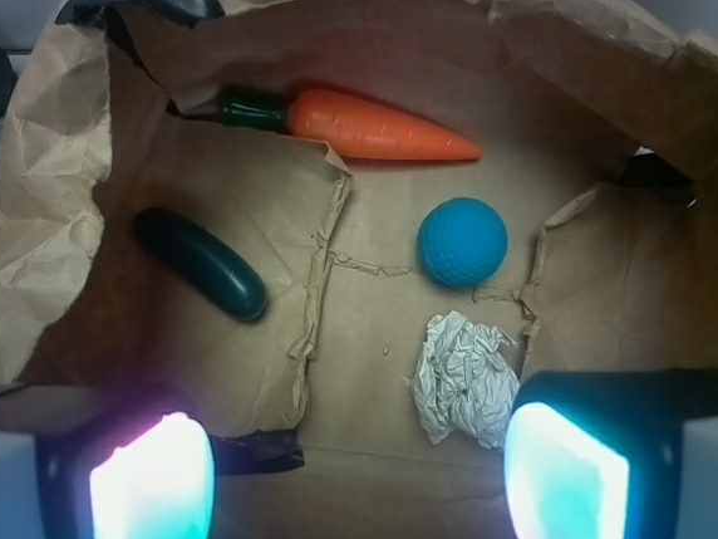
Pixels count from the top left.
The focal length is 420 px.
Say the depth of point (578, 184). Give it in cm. About 21.2 centimetres.
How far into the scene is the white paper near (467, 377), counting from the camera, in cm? 17.0 centimetres or so.
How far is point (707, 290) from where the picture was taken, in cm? 16.3 centimetres, roughly.
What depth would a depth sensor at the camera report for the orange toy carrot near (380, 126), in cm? 19.3 centimetres, roughly.
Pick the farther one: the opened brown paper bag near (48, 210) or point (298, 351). Point (298, 351), it's more distant.
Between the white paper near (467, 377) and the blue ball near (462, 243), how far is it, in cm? Estimated: 5.5 centimetres.
